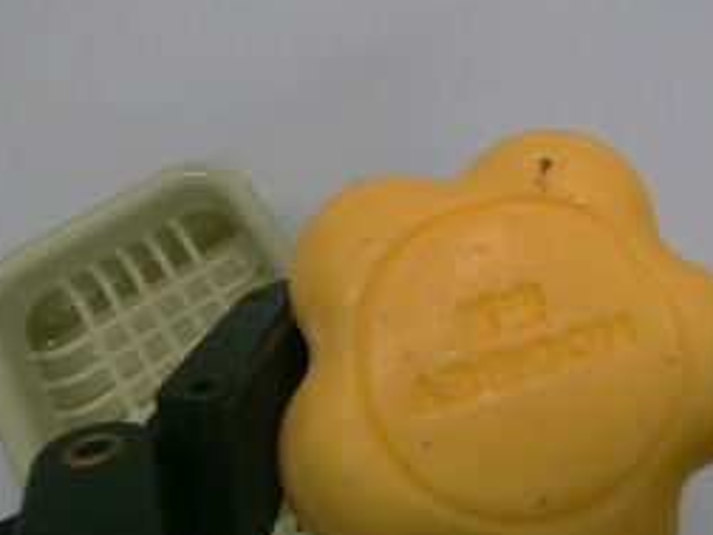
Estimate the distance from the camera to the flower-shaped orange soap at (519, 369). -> 6.5 cm
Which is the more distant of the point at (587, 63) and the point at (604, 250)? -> the point at (587, 63)
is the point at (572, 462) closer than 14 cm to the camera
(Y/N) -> Y
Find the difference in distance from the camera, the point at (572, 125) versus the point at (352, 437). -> 15.2 cm
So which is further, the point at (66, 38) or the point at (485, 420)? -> the point at (66, 38)
